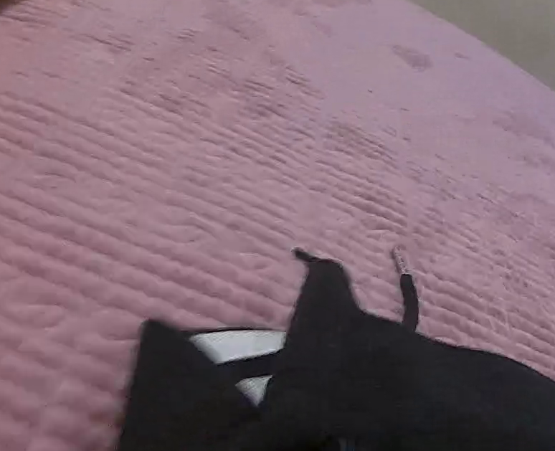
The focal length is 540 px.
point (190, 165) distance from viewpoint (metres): 0.26
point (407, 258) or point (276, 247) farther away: point (407, 258)
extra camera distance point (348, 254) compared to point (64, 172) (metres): 0.04
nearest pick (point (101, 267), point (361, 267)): point (101, 267)
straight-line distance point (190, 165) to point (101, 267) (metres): 0.08
